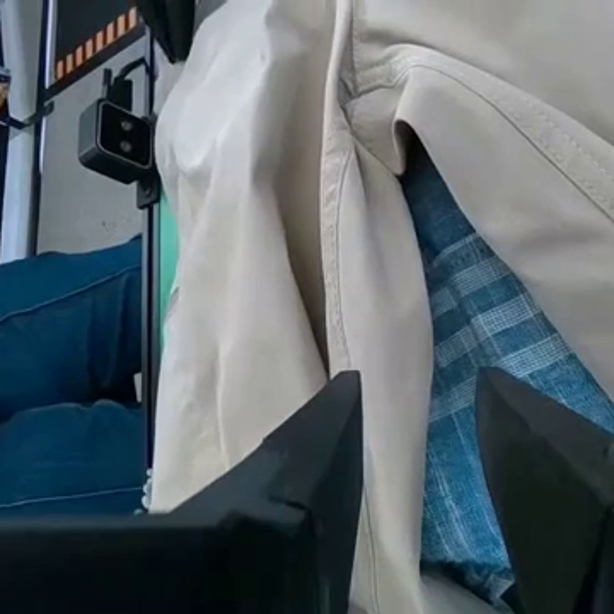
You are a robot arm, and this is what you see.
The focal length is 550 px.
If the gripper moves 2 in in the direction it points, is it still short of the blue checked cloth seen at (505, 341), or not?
yes

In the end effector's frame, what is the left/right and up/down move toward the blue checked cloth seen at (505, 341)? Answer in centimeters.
right: 3.9 cm; down: 2.2 cm

